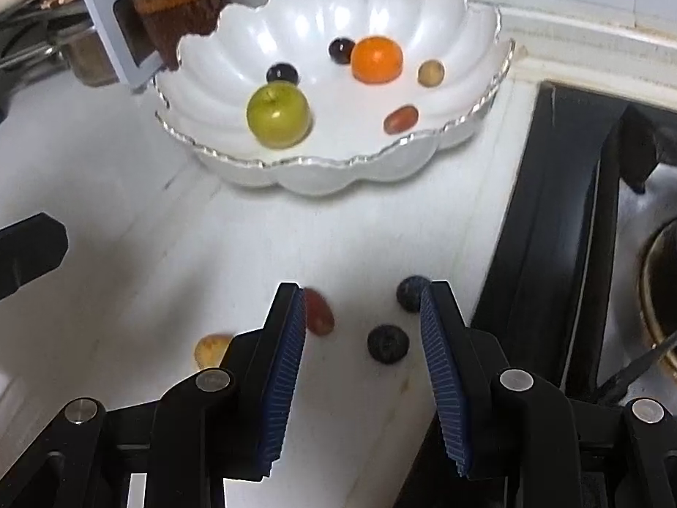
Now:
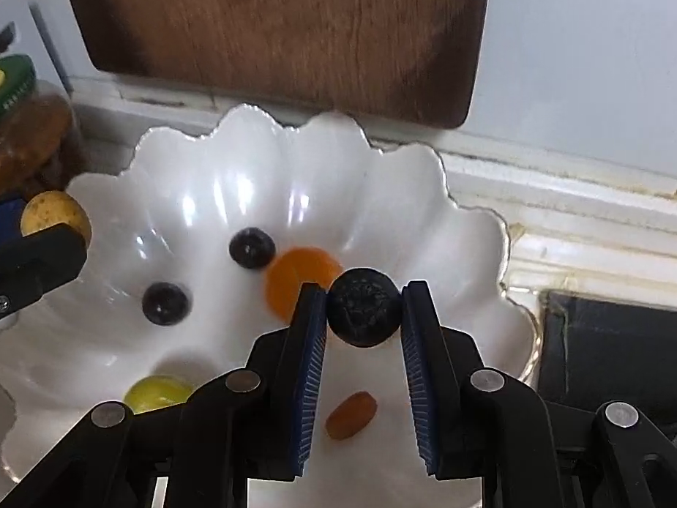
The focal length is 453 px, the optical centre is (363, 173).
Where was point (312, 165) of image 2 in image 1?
[384, 4]
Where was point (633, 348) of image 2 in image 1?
[608, 116]
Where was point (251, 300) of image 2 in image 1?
[341, 78]
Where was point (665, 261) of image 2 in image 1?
[639, 81]
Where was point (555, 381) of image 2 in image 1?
[546, 122]
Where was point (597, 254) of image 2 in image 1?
[583, 70]
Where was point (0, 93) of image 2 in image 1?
out of view
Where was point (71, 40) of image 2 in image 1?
out of view
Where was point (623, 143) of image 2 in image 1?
out of view
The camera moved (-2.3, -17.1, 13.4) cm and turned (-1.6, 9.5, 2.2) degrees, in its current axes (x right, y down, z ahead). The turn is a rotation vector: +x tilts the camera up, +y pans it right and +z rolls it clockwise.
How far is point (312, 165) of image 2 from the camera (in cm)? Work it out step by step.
In image 1: (384, 4)
Lens distortion: too large to triangulate
Depth by eye ≈ 28.7 cm
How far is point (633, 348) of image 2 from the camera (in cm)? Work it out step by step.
In image 1: (608, 116)
Lens distortion: too large to triangulate
Depth by eye ≈ 22.6 cm
